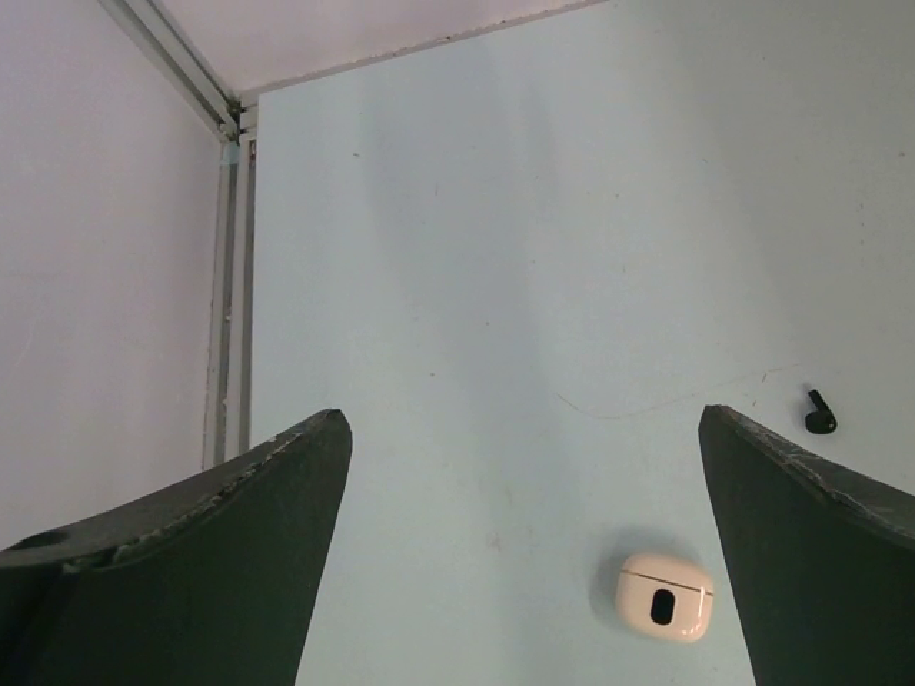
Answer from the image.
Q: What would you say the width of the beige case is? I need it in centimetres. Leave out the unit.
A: 5.3
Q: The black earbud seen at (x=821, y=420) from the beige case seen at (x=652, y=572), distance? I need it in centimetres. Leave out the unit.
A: 14.4
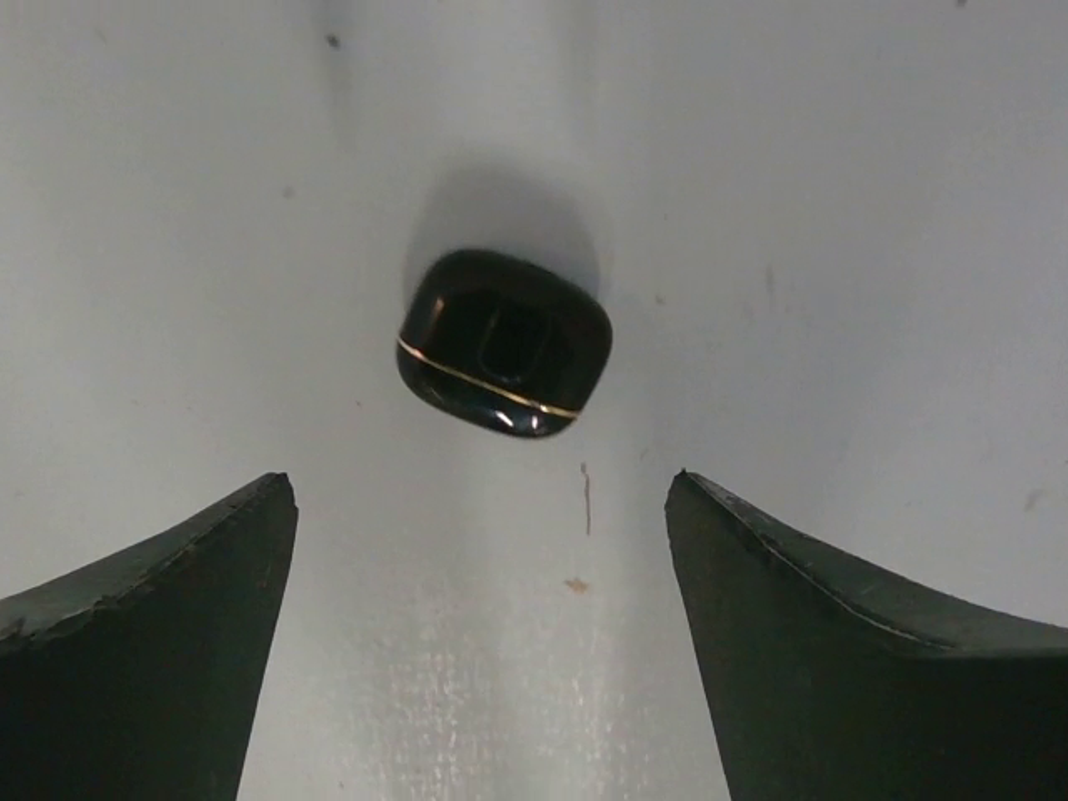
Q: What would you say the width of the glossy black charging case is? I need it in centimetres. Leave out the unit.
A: 5.2
